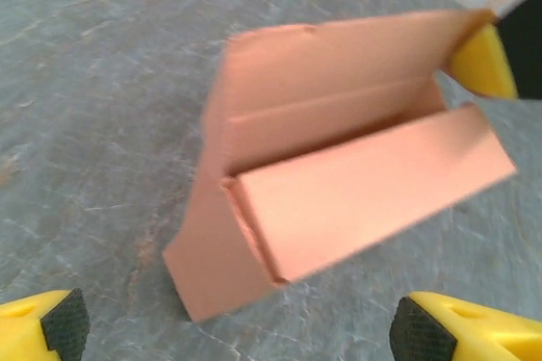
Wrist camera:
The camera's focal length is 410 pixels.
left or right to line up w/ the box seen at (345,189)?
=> I'm going with right.
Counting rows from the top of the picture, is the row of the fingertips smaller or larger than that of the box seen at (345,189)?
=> The row number is larger for the fingertips.
